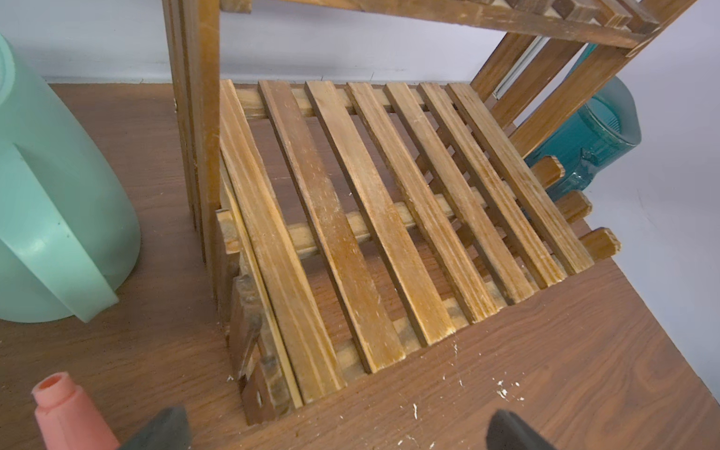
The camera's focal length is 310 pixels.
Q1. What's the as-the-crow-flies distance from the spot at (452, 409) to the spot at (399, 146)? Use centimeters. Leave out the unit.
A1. 27.1

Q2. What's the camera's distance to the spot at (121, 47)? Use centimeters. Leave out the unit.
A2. 35.7

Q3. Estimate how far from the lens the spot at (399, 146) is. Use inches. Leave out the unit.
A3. 10.2

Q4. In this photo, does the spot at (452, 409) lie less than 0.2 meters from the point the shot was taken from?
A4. no

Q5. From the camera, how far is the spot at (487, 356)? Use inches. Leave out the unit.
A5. 16.0

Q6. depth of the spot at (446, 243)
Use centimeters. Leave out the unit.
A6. 22.9

